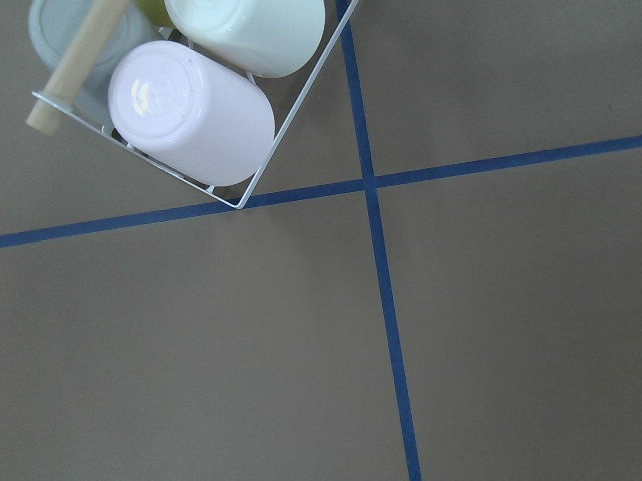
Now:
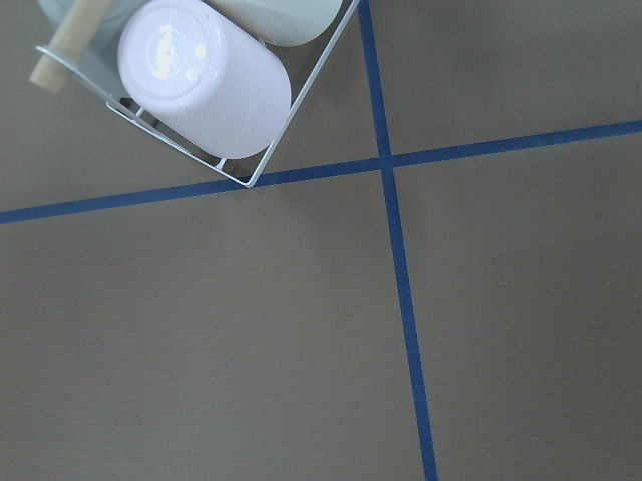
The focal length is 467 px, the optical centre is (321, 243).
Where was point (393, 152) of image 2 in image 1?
[376, 174]
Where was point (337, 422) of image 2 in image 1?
[326, 434]
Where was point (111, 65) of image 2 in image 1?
[103, 103]
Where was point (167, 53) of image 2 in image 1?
[153, 95]
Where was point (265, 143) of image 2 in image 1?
[250, 171]
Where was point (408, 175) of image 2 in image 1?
[391, 196]
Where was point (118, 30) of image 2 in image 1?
[109, 73]
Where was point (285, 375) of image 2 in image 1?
[275, 389]
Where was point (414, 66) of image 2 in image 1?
[395, 91]
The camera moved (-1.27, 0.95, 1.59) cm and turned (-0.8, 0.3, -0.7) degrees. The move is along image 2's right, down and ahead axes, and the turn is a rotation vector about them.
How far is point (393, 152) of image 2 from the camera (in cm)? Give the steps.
Match in image 1: (376, 174)
Lens distortion: small
Corrected for the turn = (376, 174) rotated by (0.8, -0.3, 0.7) degrees = (375, 168)
Parallax in x = 375 − 393 = -18 px
Pixels from centre = 375 − 321 = 54 px
Depth = (focal length × move right − pixels from centre × move ahead) ÷ parallax = (467 × (-1.27) − 54 × 1.59) ÷ (-18) = (-593.09 − 85.86) ÷ (-18) = -678.95 ÷ (-18) = 37.7 cm
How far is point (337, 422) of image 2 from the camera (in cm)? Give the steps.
Match in image 1: (326, 434)
Lens distortion: small
Corrected for the turn = (326, 434) rotated by (0.8, -0.3, 0.7) degrees = (321, 426)
Parallax in x = 321 − 337 = -16 px
Pixels from centre = 321 − 321 = 0 px
Depth = (focal length × move right − pixels from centre × move ahead) ÷ parallax = (467 × (-1.27) − 0 × 1.59) ÷ (-16) = (-593.09 − 0) ÷ (-16) = -593.09 ÷ (-16) = 37.1 cm
